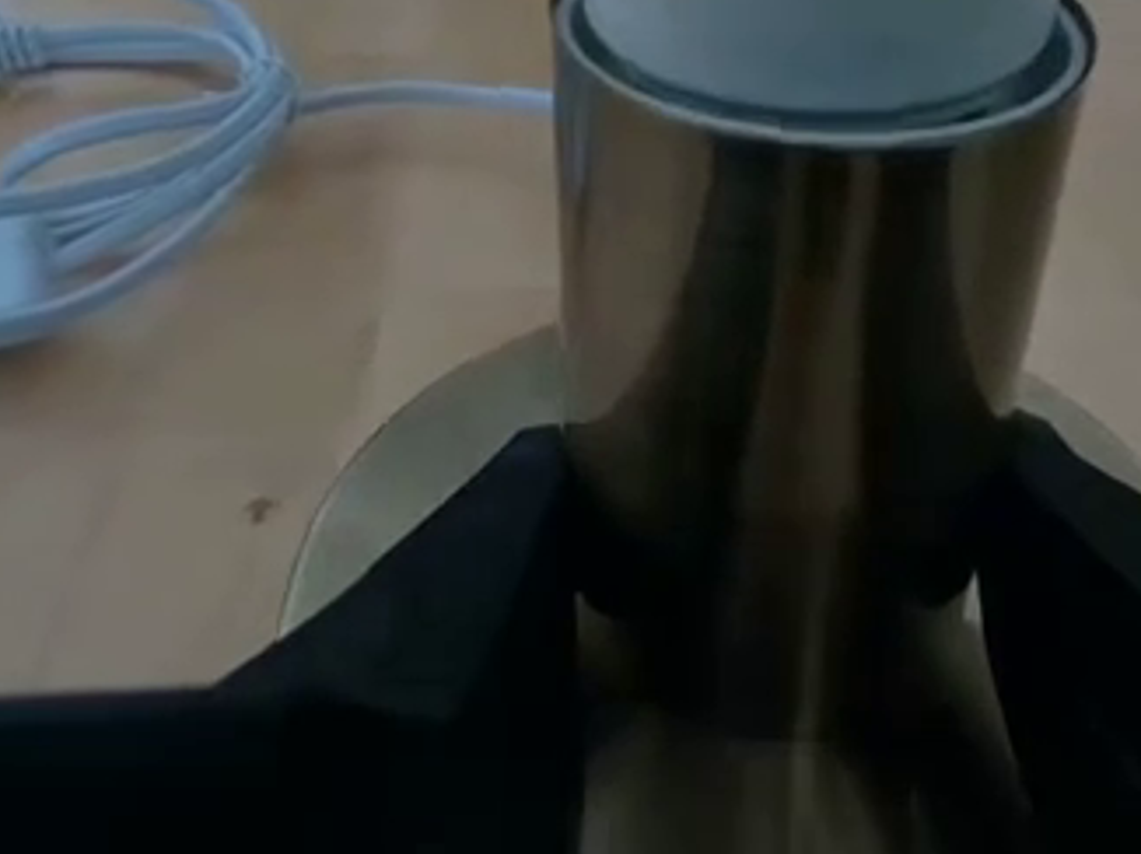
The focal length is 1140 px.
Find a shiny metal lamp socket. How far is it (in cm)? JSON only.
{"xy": [796, 250], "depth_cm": 7.4}
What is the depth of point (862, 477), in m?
0.085
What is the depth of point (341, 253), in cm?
25.5
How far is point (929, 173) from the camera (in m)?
0.071
